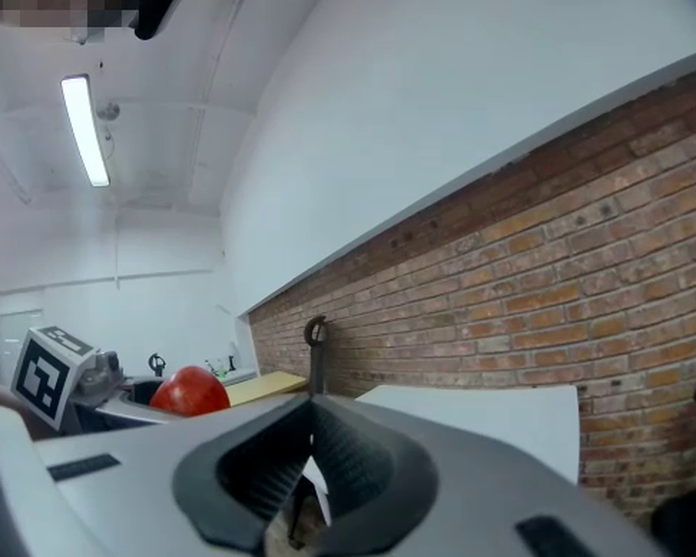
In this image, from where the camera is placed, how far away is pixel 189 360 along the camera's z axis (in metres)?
1.89

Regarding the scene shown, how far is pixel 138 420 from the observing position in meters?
0.10

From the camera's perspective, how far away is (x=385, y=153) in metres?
0.74

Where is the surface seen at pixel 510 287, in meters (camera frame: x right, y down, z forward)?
(0.508, 0.021, 0.603)

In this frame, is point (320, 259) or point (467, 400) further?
point (320, 259)

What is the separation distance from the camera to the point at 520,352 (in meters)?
0.57

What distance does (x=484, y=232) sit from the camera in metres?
0.65

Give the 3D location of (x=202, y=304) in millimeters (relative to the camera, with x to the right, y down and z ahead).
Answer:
(-1701, 289, 2194)

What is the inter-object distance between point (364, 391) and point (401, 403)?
378mm

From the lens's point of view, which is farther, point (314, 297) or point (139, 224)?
point (139, 224)

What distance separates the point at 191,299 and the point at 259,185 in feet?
5.21

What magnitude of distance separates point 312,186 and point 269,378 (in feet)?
4.95

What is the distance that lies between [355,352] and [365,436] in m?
1.10

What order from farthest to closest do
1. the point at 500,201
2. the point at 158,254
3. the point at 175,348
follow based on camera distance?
the point at 158,254 > the point at 175,348 > the point at 500,201

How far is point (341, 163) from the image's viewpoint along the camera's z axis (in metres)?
0.91

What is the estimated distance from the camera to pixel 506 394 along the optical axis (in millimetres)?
565

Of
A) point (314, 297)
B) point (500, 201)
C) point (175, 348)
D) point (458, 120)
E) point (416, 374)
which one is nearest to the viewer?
point (458, 120)

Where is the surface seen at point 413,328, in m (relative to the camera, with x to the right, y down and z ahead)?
(0.271, 0.204, 0.869)

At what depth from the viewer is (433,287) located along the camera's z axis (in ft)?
2.63

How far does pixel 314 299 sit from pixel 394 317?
0.61 metres

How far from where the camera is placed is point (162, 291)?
1924 millimetres

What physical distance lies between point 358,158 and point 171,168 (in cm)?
227.3

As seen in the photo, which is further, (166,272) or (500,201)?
(166,272)
